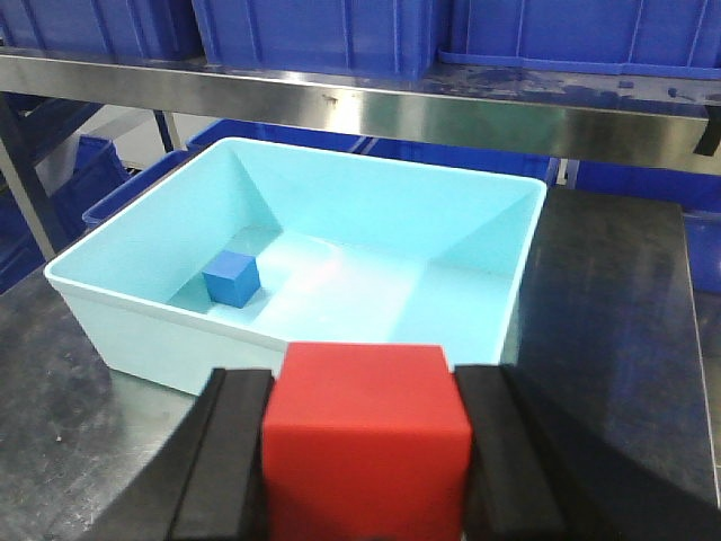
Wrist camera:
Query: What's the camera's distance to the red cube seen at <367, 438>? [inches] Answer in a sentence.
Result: The red cube seen at <367, 438> is at a depth of 3.5 inches.
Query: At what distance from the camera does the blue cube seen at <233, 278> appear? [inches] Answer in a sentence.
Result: From the viewpoint of this photo, the blue cube seen at <233, 278> is 18.8 inches away.
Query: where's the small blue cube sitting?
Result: Inside the light blue bin
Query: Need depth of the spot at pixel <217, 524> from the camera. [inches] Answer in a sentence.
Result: The camera sees the spot at pixel <217, 524> at a depth of 2.8 inches.
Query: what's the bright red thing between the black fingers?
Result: A red cube
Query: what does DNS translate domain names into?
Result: IP addresses
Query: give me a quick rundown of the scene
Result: A gripper with black fingers is holding a red cube in front of an open light blue bin on a dark tabletop. The bin has a small blue cube in it. Behind it are a metal-edged shelf or bench and several dark blue plastic bins.
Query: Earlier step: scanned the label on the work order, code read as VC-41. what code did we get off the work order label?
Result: The work order label code was VC-41.
